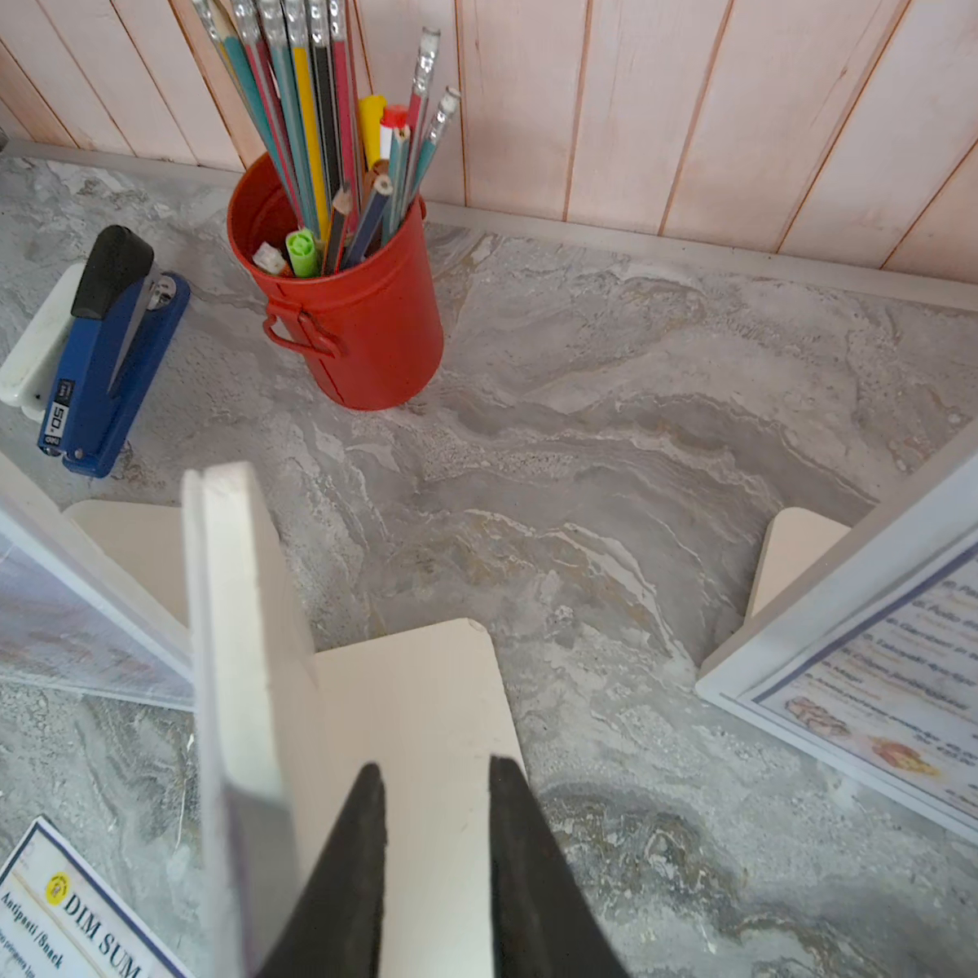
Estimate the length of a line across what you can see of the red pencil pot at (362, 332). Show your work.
Physical size ≈ 8.6 cm
Opposite edges: (261, 292), (430, 266)
Size in pixels = sqrt((430 - 261)^2 + (292 - 266)^2) = 171 px
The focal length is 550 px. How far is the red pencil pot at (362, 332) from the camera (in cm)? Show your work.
Depth = focal length * physical size / size in pixels = 550 * 8.6 / 171 = 27.7 cm
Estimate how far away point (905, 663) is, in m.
0.188
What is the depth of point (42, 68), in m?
0.448
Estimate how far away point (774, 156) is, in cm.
32.7
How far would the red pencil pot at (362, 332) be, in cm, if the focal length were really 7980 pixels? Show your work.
Depth = focal length * physical size / size in pixels = 7980 * 8.6 / 171 = 401.3 cm
